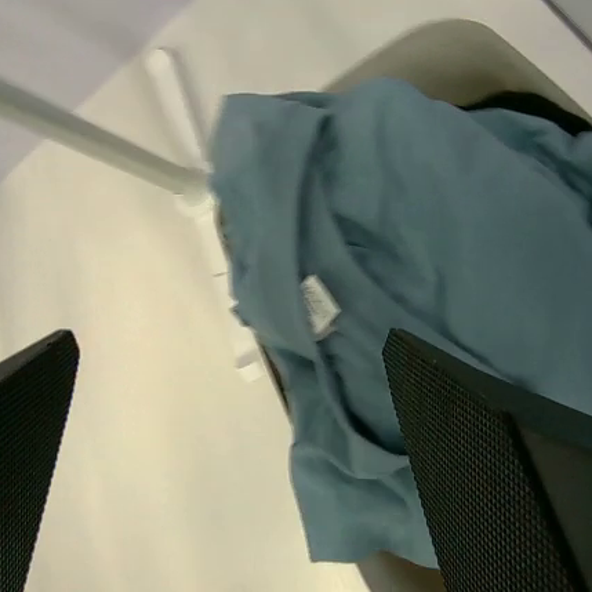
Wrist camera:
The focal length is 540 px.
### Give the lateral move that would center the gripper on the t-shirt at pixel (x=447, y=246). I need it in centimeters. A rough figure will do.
right 10

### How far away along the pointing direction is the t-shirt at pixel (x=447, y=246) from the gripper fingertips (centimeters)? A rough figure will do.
8

